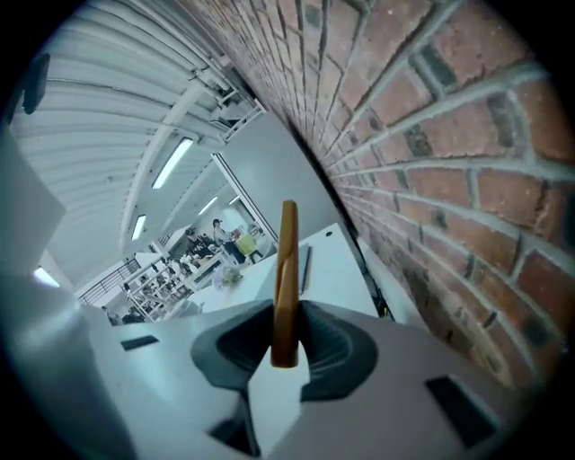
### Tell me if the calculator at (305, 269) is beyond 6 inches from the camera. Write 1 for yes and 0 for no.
1

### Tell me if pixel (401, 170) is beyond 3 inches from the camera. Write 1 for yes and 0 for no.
1

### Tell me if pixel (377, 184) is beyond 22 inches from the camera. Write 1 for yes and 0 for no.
0

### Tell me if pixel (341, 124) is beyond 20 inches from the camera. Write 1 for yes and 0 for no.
0

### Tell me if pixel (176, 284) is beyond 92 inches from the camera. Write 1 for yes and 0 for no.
1

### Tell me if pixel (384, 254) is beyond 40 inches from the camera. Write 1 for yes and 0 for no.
0

